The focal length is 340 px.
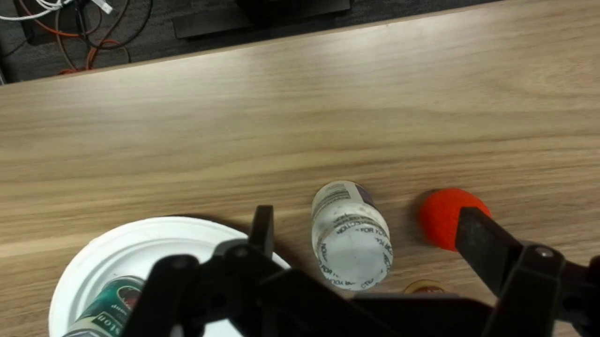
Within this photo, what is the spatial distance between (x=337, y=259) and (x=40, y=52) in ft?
5.118

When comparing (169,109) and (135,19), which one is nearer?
(169,109)

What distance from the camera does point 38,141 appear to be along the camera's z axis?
0.258m

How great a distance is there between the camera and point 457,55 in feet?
0.784

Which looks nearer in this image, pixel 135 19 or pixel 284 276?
pixel 284 276

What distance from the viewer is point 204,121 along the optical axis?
9.93 inches

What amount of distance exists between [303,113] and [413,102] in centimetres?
7.9

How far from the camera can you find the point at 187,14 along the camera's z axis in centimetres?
119.8

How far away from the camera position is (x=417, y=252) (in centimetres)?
26.9

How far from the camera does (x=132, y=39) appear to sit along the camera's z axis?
1.268m

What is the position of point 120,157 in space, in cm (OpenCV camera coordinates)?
(-13.6, -1.0, 25.9)

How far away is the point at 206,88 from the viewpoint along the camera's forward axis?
9.74 inches

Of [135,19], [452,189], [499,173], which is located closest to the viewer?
[452,189]

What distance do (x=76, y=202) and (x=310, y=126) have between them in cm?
19.0

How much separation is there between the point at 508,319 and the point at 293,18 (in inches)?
49.87

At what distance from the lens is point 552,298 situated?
0.283ft

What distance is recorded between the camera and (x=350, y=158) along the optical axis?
25.5cm

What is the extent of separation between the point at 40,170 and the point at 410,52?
288 millimetres

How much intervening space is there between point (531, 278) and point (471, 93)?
7.15 inches

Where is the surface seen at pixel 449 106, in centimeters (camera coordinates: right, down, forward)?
(10.6, -4.6, 24.6)

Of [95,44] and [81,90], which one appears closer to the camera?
[81,90]

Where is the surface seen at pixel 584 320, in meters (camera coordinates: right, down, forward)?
(0.092, 0.049, 0.112)

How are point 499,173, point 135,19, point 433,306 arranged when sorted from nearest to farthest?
point 433,306
point 499,173
point 135,19
